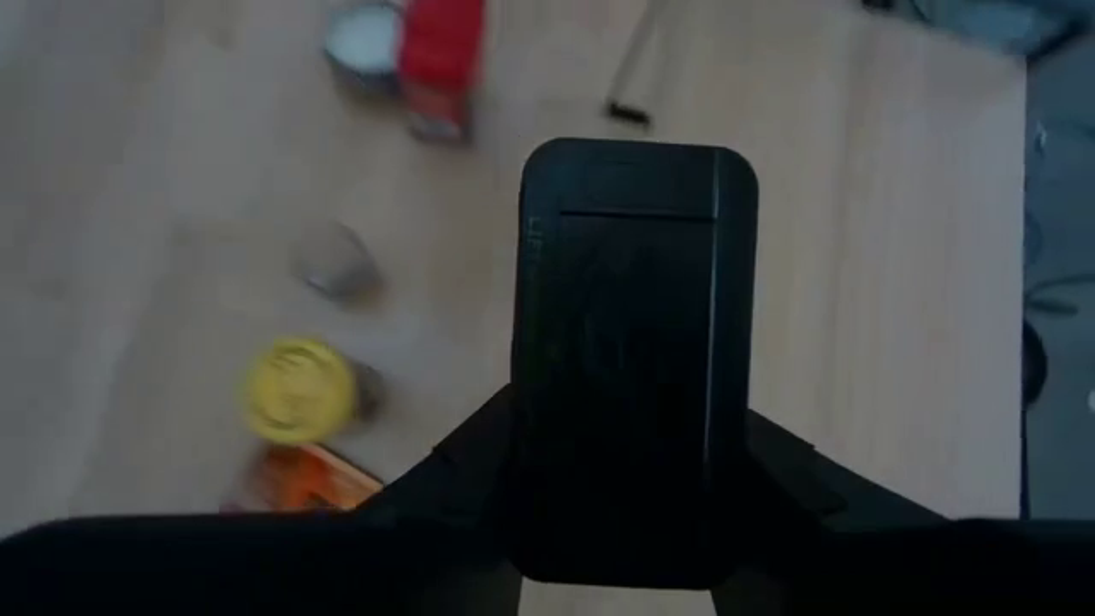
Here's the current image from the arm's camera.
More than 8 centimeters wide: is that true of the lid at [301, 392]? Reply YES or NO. NO
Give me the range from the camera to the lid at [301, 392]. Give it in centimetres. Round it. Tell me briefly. Looking through the camera, the lid at [301, 392] is about 25 centimeters away.
